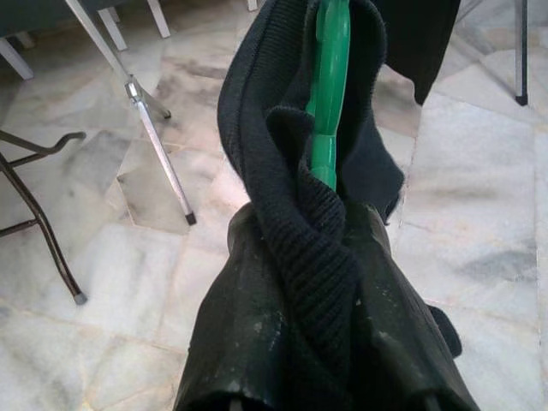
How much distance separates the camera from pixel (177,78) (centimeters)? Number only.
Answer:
128.1
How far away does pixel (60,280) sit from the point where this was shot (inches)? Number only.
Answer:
34.9
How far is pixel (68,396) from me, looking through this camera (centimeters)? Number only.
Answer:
75.0
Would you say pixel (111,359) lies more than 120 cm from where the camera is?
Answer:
No
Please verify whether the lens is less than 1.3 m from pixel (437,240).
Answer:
Yes
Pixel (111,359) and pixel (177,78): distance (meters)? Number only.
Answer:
0.969
